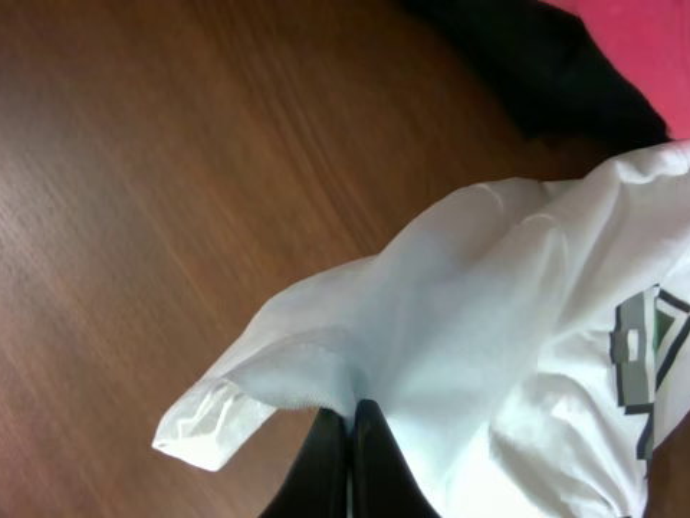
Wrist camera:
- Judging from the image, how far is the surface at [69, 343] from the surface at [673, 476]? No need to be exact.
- 44 centimetres
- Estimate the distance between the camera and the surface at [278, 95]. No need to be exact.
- 32 centimetres
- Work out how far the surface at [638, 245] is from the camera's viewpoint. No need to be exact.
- 26 centimetres
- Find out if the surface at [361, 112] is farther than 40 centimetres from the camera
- nope
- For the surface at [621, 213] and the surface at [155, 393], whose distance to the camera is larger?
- the surface at [155, 393]
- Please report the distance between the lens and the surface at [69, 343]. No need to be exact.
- 31 centimetres
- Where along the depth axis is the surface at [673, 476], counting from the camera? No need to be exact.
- 33 centimetres
